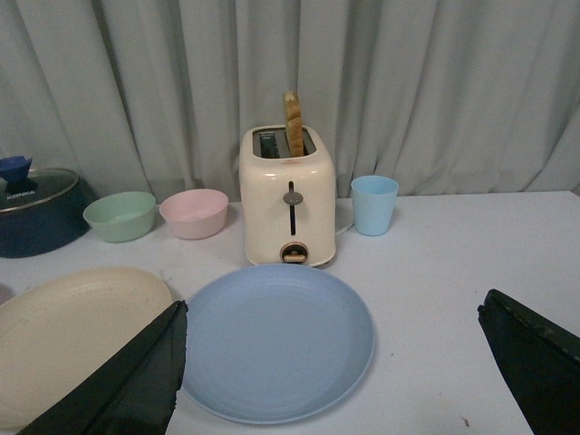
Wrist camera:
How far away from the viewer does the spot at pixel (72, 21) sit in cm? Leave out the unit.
51.9

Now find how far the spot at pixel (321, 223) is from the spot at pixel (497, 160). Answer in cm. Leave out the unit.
41.0

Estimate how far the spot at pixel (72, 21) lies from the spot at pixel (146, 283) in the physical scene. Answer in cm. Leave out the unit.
39.5

